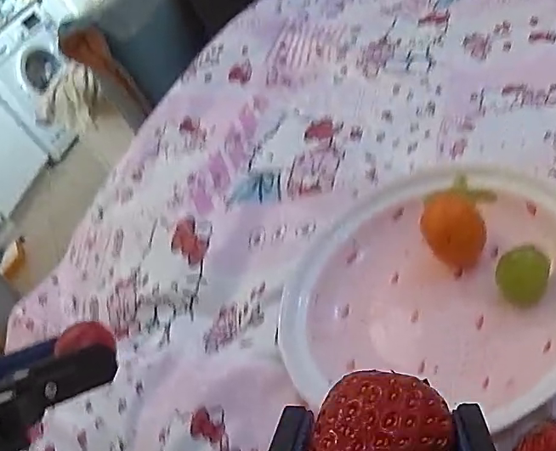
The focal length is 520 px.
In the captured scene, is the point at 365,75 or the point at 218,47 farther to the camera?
the point at 218,47

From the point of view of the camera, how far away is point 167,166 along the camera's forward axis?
1.722 feet

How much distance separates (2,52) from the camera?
2.504 meters

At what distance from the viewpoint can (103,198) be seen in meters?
0.537

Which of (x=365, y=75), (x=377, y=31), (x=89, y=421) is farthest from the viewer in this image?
(x=377, y=31)

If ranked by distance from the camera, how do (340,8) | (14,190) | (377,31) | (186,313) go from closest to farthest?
(186,313) → (377,31) → (340,8) → (14,190)

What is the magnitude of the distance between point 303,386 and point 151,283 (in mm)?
195

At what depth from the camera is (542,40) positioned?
0.429m

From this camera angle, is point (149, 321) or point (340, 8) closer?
point (149, 321)

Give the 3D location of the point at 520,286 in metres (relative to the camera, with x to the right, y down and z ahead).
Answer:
(0.133, 0.032, 0.266)

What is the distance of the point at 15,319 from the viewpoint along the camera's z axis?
1.485 feet

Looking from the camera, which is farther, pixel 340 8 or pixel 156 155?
pixel 340 8

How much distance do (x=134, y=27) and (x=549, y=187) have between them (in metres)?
0.538

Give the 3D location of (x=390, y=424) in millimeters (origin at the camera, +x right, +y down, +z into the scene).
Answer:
(22, 40, 98)

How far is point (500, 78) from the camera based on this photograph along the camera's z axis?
417 millimetres

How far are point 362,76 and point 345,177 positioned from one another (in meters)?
0.166

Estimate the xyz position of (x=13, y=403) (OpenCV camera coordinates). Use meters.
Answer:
(-0.092, 0.055, 0.153)

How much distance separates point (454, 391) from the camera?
259mm

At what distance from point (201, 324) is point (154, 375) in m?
0.059

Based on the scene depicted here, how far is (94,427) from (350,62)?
1.399 feet

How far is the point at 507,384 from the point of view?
0.244m

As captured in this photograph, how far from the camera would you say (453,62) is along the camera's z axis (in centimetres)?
46.7

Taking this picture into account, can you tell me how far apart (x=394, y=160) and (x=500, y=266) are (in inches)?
5.89
